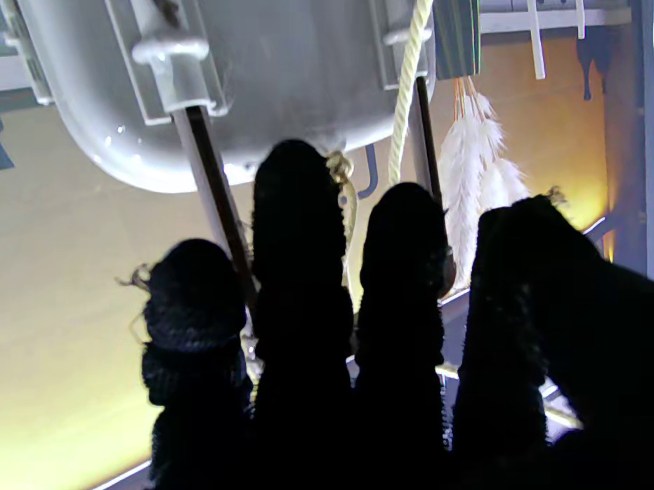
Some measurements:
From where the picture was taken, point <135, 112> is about 0.150 metres away.
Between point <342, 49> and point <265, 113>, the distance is 0.050 metres.
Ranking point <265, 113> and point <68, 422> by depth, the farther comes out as point <68, 422>.
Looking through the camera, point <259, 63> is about 0.164 metres away.
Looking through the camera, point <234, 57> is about 0.159 metres away.
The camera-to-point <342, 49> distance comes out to 0.181 metres.
